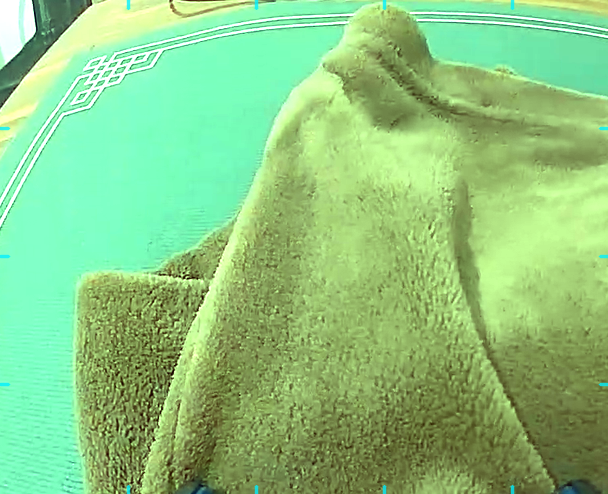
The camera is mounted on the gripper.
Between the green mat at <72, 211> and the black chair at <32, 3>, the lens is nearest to the green mat.
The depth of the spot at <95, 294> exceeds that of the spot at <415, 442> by 5.9cm.
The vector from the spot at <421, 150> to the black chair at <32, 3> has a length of 185.7cm.
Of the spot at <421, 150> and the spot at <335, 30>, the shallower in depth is the spot at <421, 150>.
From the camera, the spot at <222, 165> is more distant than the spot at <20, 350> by 5.1cm.
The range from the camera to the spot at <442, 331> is 12.1cm.
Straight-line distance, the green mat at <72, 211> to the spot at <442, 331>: 21.1cm.
